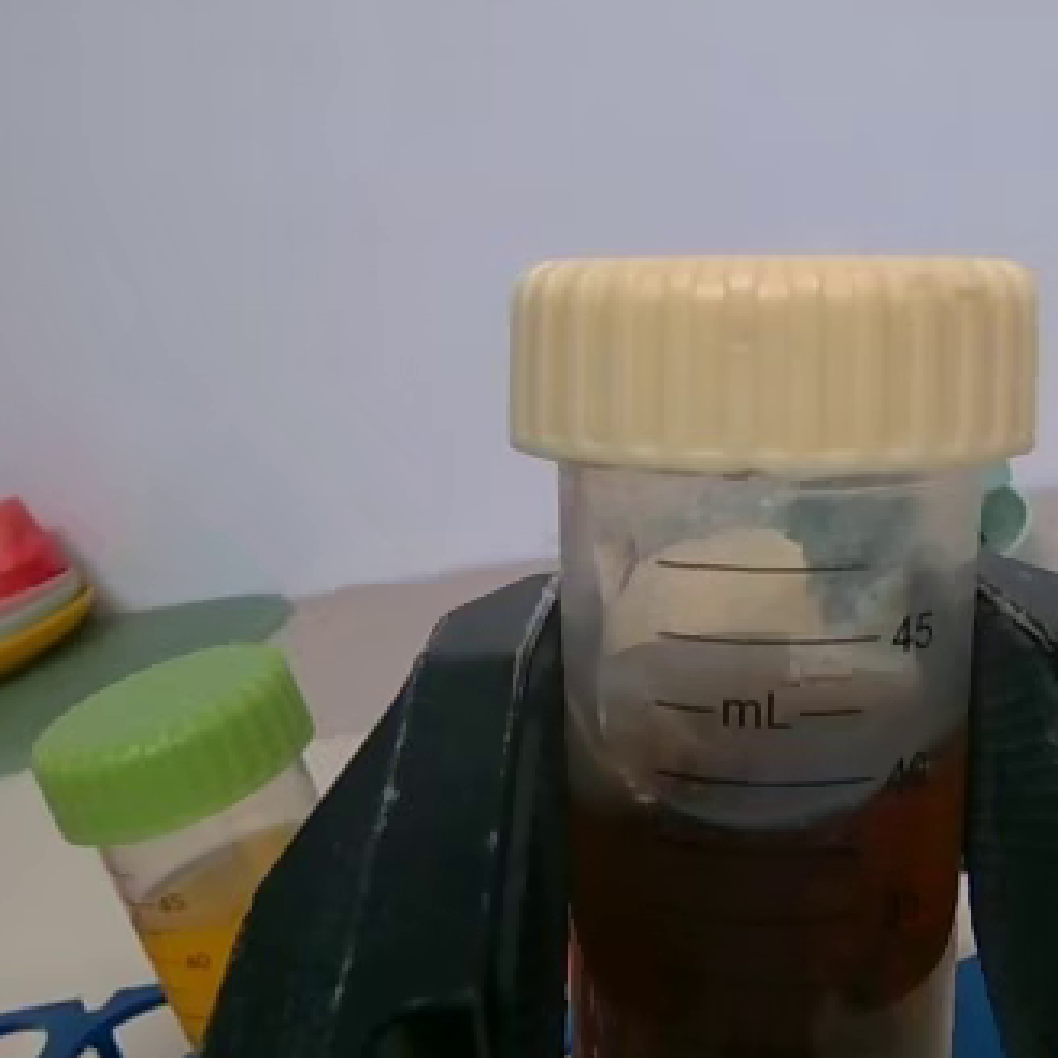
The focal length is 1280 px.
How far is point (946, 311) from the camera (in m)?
0.071
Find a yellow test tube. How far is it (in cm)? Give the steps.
Pixel: (175, 772)
Edges: (118, 887), (308, 771)
Span in pixels = sqrt((308 - 118)^2 + (887 - 771)^2) = 223 px
Real span ≈ 2.8 cm
Depth = focal length * real span / span in pixels = 1280 * 2.8 / 223 = 16.1 cm
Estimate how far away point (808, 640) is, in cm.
7.4
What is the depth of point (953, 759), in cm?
8.3
